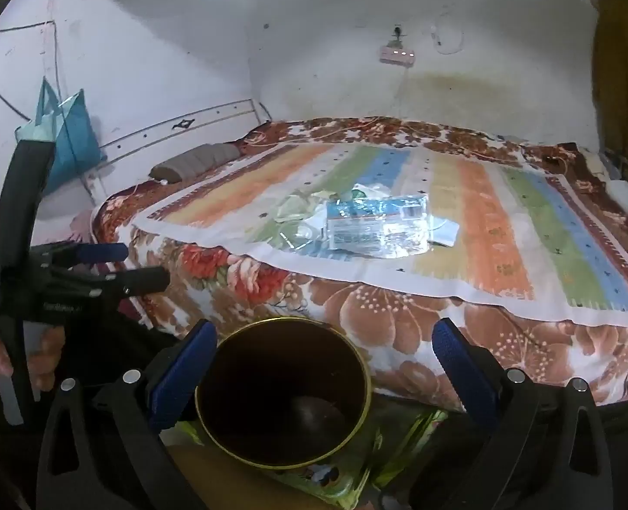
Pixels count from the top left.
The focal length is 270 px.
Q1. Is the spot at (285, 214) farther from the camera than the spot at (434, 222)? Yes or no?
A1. yes

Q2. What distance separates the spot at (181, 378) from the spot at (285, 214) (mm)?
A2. 507 mm

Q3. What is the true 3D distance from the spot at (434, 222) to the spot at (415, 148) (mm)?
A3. 717 mm

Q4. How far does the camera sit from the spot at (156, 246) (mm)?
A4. 570 mm

